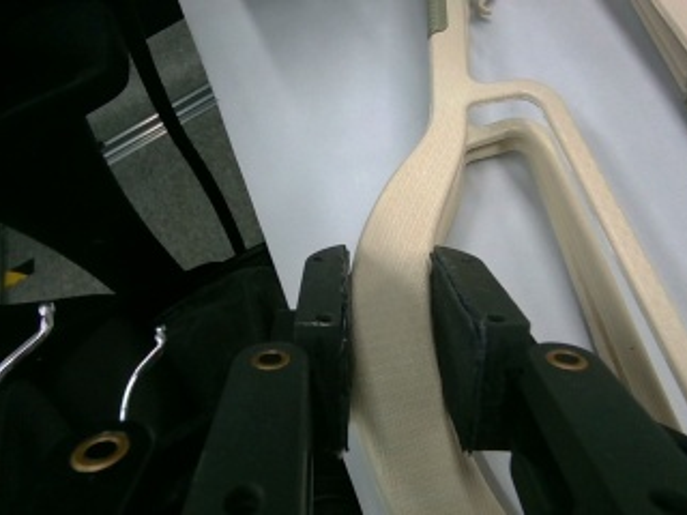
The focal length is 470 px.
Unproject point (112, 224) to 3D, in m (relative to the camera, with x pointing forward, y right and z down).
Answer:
(0.367, -0.181, -0.026)

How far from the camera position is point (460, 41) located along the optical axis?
168 millimetres

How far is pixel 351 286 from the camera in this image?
93 mm

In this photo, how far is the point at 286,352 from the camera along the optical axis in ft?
0.235

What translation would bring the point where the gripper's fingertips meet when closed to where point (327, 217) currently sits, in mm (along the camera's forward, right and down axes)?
(56, -16, -21)

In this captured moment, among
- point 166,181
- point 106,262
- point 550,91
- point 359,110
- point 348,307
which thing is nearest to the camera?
point 348,307

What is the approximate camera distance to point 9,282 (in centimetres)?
124.5

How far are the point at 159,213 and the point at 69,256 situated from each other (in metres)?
0.789

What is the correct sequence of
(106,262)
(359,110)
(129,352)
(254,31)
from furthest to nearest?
(106,262), (129,352), (254,31), (359,110)

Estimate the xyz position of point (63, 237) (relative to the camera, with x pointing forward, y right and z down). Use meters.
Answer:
(0.361, -0.216, -0.016)

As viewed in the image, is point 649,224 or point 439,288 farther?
point 649,224

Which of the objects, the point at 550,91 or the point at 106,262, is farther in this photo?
the point at 106,262

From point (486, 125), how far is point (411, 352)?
94mm

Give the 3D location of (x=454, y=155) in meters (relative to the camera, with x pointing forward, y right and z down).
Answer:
(0.116, 0.028, -0.025)

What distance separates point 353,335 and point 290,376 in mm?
25

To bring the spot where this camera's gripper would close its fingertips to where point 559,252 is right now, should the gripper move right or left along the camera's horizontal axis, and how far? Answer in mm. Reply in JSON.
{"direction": "right", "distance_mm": 51}

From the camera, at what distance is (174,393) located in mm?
253

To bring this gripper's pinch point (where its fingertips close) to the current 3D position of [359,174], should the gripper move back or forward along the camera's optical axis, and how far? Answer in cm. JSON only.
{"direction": "forward", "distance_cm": 6.0}

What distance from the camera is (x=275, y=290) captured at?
0.296 m

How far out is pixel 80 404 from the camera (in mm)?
241

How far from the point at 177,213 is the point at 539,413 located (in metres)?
1.143

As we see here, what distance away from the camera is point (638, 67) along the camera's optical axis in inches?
6.18

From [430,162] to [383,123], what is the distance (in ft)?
0.243

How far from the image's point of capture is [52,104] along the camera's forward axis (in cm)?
24.9

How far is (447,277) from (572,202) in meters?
0.063

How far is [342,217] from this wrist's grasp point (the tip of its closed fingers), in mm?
59

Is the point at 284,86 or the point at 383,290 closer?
the point at 383,290
